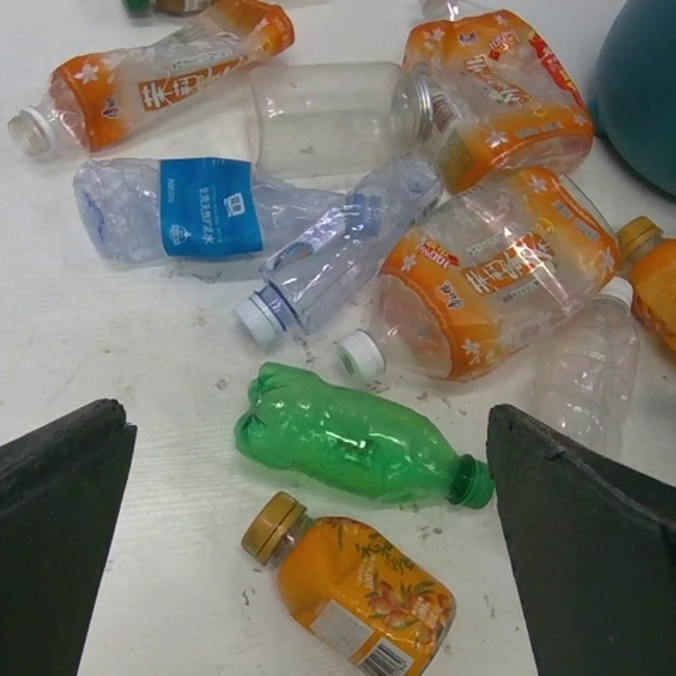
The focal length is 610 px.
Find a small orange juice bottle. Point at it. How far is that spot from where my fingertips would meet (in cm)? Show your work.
Where the fingertips would meet: pixel (305, 415), depth: about 14.9 cm
Small orange juice bottle: pixel (361, 595), depth: about 31.3 cm
Forward = object depth - fingertip depth = 31.3 - 14.9 = 16.4 cm
Right of the fingertips: about 2.3 cm
Down from the fingertips: about 11.1 cm
Straight-line distance = sqrt(forward^2 + right^2 + down^2) = sqrt(16.4^2 + 2.3^2 + 11.1^2) = 19.9 cm
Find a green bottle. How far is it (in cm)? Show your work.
Location: (318, 428)
Edges: (353, 491), (384, 399)
Apparent span = sqrt((384 - 353)^2 + (491 - 399)^2) = 97 px
True span: about 5.7 cm
Depth = focal length * true span / apparent span = 610 * 5.7 / 97 = 35.8 cm
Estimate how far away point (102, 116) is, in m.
0.413
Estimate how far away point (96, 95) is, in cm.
39.9
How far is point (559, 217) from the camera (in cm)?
40.4
